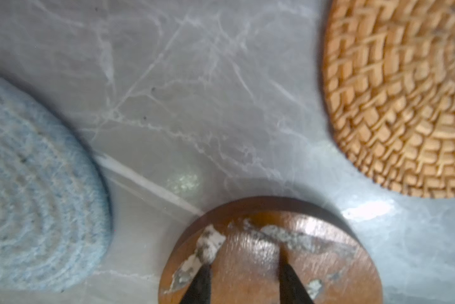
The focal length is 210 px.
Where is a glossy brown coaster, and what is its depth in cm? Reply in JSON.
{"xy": [256, 225], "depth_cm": 8.9}
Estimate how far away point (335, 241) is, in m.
0.09
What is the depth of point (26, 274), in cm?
10.8
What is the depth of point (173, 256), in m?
0.10
